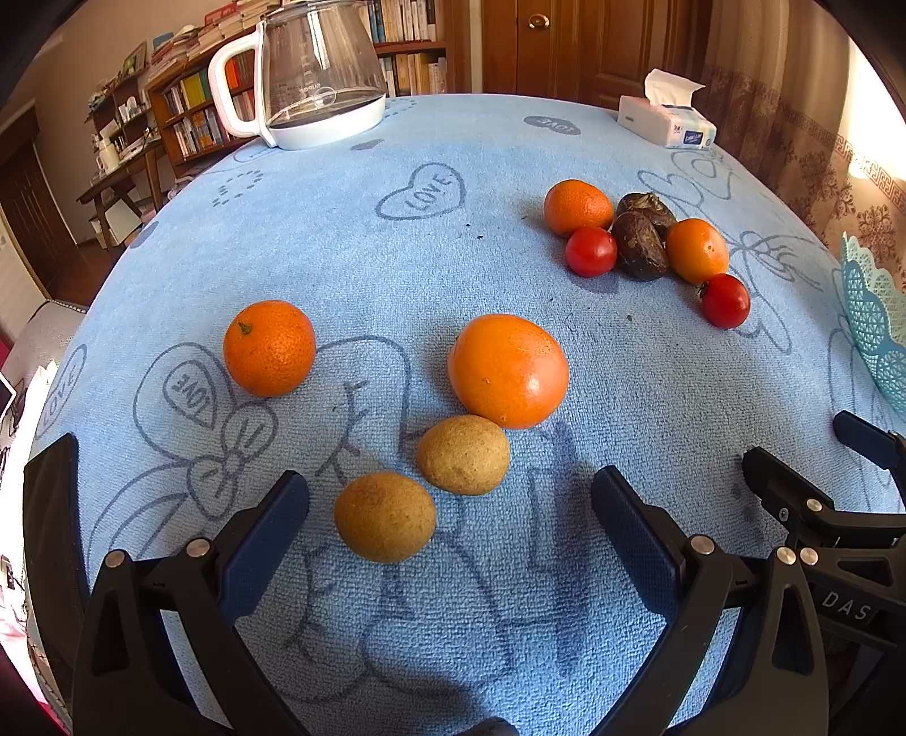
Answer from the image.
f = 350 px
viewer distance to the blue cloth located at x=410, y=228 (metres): 0.192
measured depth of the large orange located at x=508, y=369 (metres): 0.104
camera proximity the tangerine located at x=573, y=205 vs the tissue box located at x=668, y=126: tangerine
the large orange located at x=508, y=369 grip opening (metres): 0.039
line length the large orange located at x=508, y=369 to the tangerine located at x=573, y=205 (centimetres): 11.7
